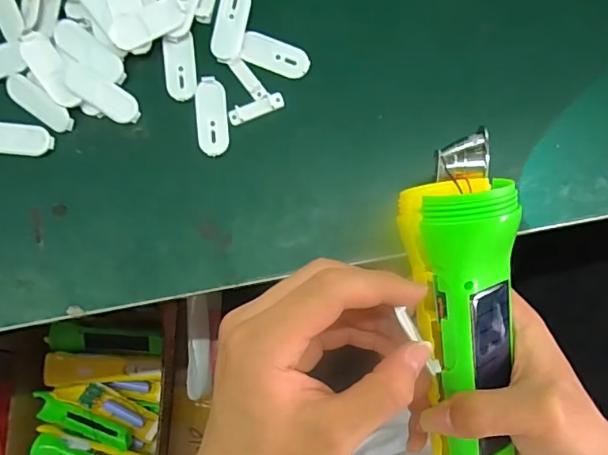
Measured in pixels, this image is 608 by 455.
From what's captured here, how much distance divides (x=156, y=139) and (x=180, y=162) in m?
0.023

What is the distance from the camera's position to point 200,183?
0.335 m

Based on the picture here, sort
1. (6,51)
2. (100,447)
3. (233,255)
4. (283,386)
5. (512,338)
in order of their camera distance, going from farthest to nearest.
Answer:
1. (100,447)
2. (6,51)
3. (233,255)
4. (512,338)
5. (283,386)

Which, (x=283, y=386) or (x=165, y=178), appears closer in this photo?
(x=283, y=386)

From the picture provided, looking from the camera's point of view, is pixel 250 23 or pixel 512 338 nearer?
pixel 512 338

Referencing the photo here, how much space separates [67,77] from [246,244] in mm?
157

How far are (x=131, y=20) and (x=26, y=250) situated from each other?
16.4 centimetres

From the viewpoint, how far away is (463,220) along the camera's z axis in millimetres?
204

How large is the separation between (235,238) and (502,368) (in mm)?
185

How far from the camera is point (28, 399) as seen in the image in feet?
2.606

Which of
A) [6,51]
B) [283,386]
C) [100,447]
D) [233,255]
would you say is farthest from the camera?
[100,447]

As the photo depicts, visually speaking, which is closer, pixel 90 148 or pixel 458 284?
pixel 458 284

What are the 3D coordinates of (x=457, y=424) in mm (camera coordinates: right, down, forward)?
(70, 90, 202)

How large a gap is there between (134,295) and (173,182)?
0.259 ft

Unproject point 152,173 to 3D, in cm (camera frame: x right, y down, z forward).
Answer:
(-9.8, -3.3, 34.3)

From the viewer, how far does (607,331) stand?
42.8 centimetres

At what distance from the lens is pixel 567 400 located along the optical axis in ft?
0.663

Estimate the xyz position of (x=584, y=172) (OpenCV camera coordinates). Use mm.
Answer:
(182, -35, 300)

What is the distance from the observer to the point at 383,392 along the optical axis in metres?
0.187

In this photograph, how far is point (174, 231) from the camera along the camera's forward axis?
1.097ft

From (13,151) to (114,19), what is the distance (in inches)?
4.25

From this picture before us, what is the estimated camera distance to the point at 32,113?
0.358 metres

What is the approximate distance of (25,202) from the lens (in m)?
0.349
